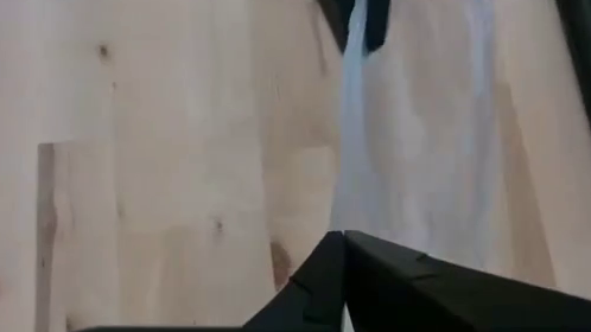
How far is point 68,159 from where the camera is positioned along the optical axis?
0.229 meters

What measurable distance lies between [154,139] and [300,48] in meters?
0.111

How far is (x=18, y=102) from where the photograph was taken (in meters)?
0.235

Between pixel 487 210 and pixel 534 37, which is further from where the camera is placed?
pixel 534 37

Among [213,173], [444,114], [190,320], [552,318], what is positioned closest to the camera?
[552,318]

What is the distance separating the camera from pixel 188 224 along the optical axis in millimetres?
225

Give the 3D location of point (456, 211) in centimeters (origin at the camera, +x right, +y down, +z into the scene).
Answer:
(10.2, 2.9, 23.9)

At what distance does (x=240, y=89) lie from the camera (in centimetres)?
24.8

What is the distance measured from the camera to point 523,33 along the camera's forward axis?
10.81 inches

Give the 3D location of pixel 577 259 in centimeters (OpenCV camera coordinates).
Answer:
(18.0, 6.0, 23.8)

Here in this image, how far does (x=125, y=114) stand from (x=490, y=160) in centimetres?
23.5

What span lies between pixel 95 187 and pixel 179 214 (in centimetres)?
5.1

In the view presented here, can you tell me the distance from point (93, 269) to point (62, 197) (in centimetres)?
4.6

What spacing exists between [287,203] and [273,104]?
6.4 centimetres

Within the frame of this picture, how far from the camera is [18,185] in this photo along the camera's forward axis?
0.732 ft

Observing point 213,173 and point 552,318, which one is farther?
point 213,173

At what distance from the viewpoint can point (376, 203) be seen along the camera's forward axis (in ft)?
0.777

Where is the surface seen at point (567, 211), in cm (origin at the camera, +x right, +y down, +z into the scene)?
(17.9, 3.0, 24.5)

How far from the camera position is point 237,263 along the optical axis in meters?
0.222

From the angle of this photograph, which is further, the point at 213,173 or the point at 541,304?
the point at 213,173

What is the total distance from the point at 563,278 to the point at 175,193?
0.246 meters

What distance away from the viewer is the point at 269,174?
23.6cm

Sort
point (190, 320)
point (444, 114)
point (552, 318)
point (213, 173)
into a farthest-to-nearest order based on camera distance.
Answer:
point (444, 114) → point (213, 173) → point (190, 320) → point (552, 318)
